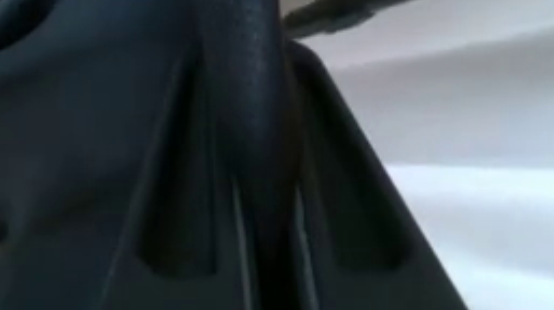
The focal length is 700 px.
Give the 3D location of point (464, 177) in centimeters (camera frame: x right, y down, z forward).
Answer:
(22.8, 2.5, 90.3)

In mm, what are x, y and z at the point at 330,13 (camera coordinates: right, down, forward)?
(42, -116, 566)

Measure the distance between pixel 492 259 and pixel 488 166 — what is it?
0.520 ft

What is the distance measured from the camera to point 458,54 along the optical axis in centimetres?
80.4

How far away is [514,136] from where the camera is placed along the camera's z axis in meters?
0.78

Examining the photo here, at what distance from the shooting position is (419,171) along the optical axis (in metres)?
0.96

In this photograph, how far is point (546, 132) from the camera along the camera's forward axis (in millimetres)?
741

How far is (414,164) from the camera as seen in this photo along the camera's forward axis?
96.1cm

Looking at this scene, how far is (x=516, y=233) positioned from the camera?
88.3 cm

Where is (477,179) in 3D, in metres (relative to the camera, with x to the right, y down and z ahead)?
(0.239, 0.027, 0.883)

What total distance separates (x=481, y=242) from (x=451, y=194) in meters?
0.07

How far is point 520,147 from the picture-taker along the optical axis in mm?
782

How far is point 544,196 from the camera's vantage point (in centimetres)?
80.9

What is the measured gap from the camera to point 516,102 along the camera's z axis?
75.3cm
